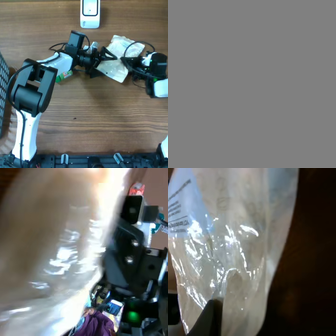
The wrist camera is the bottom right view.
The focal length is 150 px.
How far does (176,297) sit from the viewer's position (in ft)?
0.613

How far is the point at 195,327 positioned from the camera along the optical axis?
58mm

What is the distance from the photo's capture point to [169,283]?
92.3cm

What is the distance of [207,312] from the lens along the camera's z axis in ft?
0.233

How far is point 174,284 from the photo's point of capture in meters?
0.932

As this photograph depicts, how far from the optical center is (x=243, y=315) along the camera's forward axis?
0.072 m
